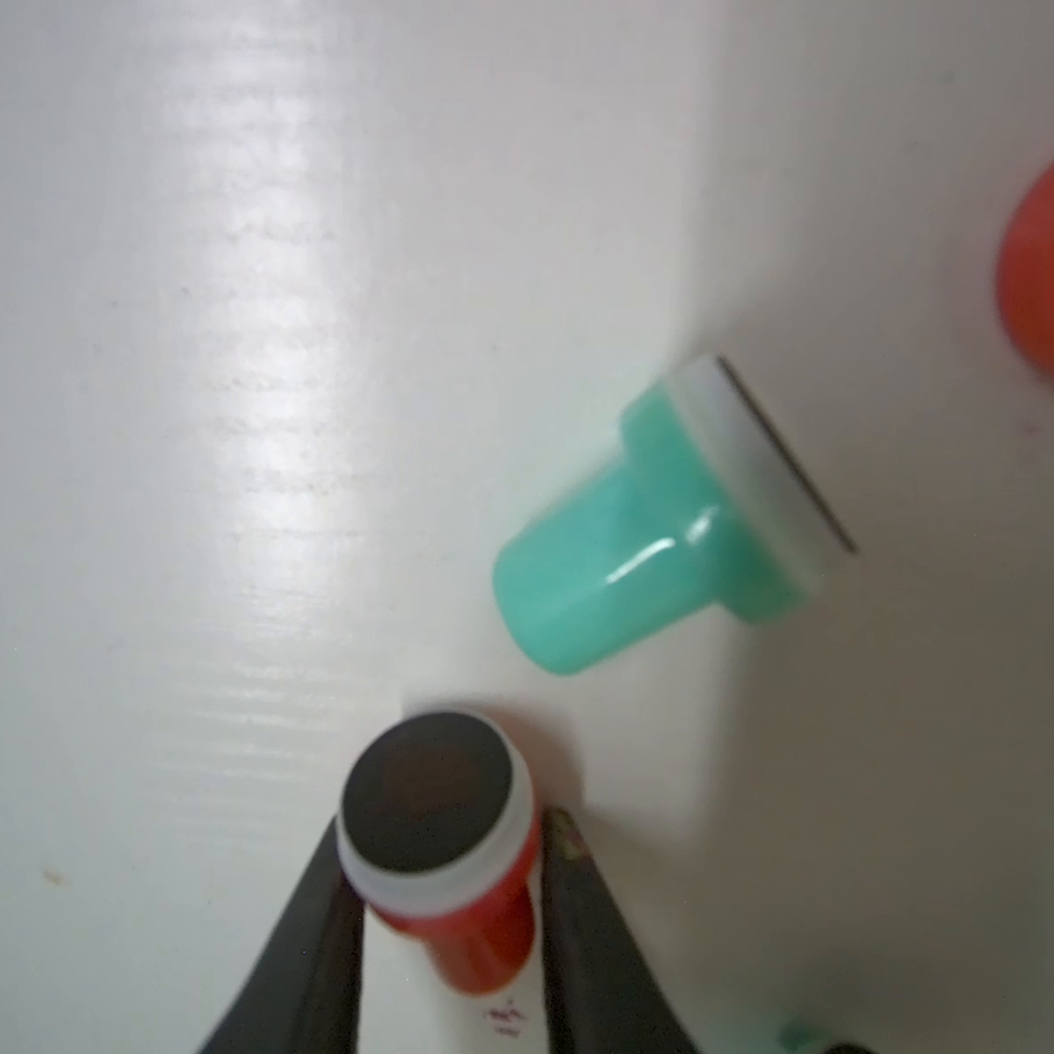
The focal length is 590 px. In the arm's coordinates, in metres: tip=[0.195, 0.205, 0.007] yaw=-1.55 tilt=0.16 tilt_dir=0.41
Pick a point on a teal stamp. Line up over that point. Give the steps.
Teal stamp: pixel (629, 546)
Spot straight below the gripper: (457, 853)
Error right in the picture ≈ 0.018 m
Error up in the picture ≈ 0.056 m
Picture right, in the arm's axes = (cos(yaw), sin(yaw)) = (cos(-1.55), sin(-1.55)) = (0.021, -1.000)
Picture up, in the arm's axes = (-sin(yaw), cos(yaw)) = (1.000, 0.021)
Move = error right × picture right + error up × picture up = 0.018 × (0.021, -1.000) + 0.056 × (1.000, 0.021) = (0.056, -0.017) m
New position = tip + move = (0.195, 0.205) + (0.056, -0.017) = (0.251, 0.188) m
Length of the move = √(0.056² + (-0.017)²) = 0.059 m
Lined up before moving (within 0.02 m)? 0.059 ≥ 0.02, so no
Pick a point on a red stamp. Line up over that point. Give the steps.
Red stamp: pixel (473, 929)
Spot straight below the gripper: (457, 853)
Error right in the picture ≈ 0.003 m
Error up in the picture ≈ 0.010 m (measured in the arm's xy plane; from this camera angle, the point appears below the landing spot)
Picture right, in the arm's axes = (cos(yaw), sin(yaw)) = (cos(-1.55), sin(-1.55)) = (0.021, -1.000)
Picture up, in the arm's axes = (-sin(yaw), cos(yaw)) = (1.000, 0.021)
Move = error right × picture right + error up × picture up = 0.003 × (0.021, -1.000) + 0.010 × (1.000, 0.021) = (0.010, -0.003) m
New position = tip + move = (0.195, 0.205) + (0.010, -0.003) = (0.205, 0.202) m
Length of the move = √(0.010² + (-0.003)²) = 0.010 m
Lined up before moving (within 0.02 m)? 0.010 < 0.02, so yes
